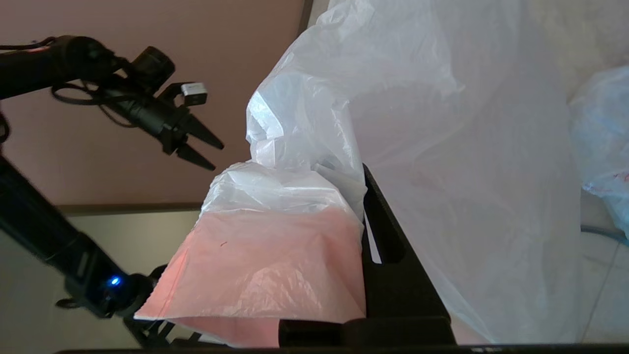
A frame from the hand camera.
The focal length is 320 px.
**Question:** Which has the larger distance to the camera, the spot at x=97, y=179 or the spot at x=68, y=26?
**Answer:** spot at x=97, y=179

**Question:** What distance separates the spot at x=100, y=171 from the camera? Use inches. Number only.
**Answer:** 29.1

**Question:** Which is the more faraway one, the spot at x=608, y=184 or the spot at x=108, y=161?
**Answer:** spot at x=108, y=161

